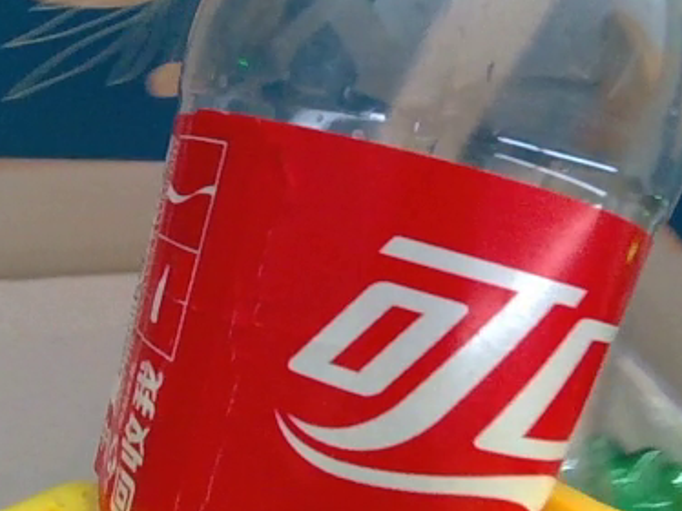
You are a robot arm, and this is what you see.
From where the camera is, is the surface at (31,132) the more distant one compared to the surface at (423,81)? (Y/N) Y.
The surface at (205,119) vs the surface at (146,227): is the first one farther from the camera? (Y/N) N.
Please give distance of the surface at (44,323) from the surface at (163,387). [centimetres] 61 centimeters.
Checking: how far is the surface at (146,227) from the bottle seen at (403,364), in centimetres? 67 centimeters.
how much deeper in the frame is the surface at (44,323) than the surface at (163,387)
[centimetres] 56 centimeters.
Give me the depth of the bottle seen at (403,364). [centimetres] 6 centimeters.
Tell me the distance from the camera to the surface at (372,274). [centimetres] 6 centimeters.
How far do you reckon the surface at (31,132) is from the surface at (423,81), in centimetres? 57 centimeters.
